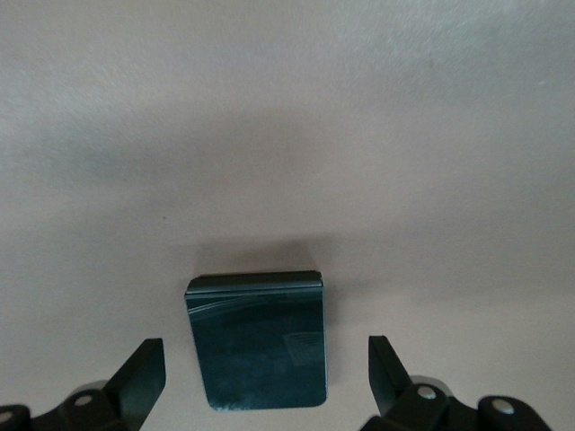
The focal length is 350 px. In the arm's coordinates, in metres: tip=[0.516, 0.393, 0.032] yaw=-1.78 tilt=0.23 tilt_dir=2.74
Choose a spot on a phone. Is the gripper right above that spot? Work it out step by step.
Phone: pixel (260, 339)
Going straight down, the gripper lands at: (269, 323)
Error right in the image ≈ -0.005 m
Error up in the image ≈ -0.010 m
Image right, in the arm's axes = (cos(yaw), sin(yaw)) = (cos(-1.78), sin(-1.78)) = (-0.208, -0.978)
Image up, in the arm's axes = (-sin(yaw), cos(yaw)) = (0.978, -0.208)
Move = error right * image right + error up * image up = -0.005 * (-0.208, -0.978) + (-0.010) * (0.978, -0.208) = (-0.009, 0.007) m
Target = tip + move = (0.516, 0.393) + (-0.009, 0.007) = (0.507, 0.400) m
Length of the move = sqrt((-0.009)^2 + 0.007^2) = 0.011 m
Lined up (within 0.02 m)? 0.011 < 0.02, so yes
